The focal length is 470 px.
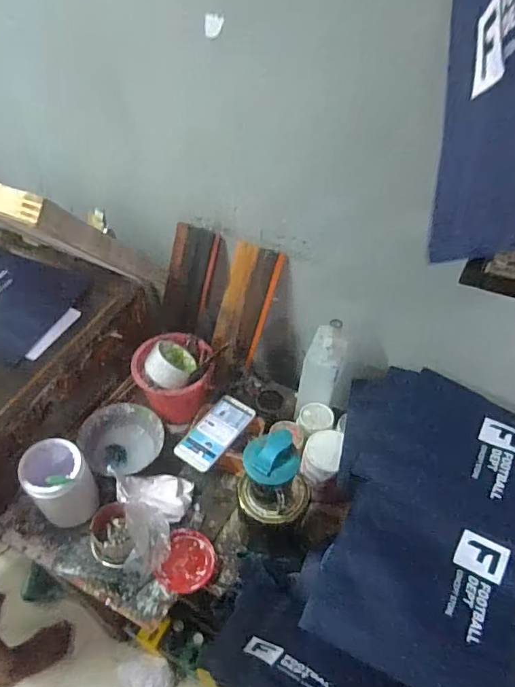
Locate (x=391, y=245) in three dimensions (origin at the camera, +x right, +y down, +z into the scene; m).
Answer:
(0.210, -0.145, 0.824)

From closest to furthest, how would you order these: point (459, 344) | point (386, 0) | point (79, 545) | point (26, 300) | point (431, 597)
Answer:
point (431, 597)
point (386, 0)
point (79, 545)
point (459, 344)
point (26, 300)

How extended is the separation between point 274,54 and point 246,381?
1.791 feet

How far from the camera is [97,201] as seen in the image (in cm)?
107.5

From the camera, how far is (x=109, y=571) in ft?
2.30

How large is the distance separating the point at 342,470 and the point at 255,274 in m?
0.40

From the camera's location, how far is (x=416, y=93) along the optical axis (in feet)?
2.27

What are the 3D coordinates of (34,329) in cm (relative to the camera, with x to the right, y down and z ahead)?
(-49.0, -2.4, 101.1)

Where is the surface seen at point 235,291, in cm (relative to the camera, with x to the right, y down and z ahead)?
(-4.7, -9.0, 94.1)

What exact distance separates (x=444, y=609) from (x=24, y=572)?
1.30 meters

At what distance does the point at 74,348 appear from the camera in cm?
84.9

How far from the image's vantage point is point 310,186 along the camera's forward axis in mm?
835

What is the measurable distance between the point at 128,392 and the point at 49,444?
0.974ft

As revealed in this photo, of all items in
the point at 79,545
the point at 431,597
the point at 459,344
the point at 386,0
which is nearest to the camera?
the point at 431,597

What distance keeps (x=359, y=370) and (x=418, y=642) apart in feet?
1.54

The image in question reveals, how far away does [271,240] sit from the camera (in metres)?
0.92

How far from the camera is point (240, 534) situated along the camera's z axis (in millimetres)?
771

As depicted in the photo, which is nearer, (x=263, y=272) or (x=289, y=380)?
(x=263, y=272)

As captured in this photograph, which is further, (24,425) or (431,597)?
(24,425)

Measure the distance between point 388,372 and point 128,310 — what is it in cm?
52.4

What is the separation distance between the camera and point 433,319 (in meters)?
0.85

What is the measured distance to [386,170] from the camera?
30.08 inches

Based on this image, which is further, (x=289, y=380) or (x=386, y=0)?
(x=289, y=380)
